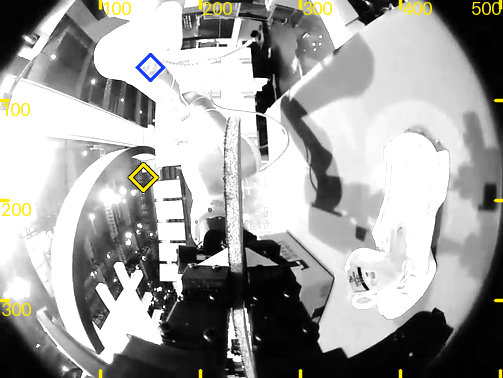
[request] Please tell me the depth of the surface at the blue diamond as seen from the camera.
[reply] Estimated at 29.3 cm.
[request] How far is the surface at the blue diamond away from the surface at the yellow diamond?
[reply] It comes to 793.6 cm.
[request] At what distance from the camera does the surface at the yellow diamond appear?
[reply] Maybe 678.8 cm.
